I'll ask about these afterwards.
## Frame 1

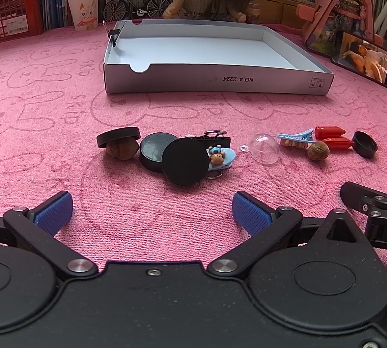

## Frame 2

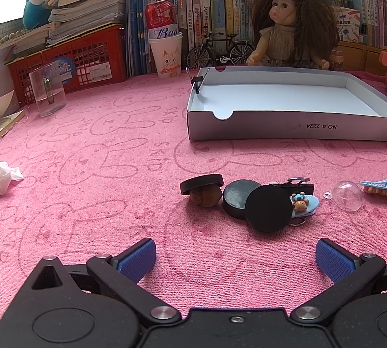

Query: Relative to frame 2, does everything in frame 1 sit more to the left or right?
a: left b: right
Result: a
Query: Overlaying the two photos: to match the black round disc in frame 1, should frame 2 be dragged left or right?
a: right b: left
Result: b
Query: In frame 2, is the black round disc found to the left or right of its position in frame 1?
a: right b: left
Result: a
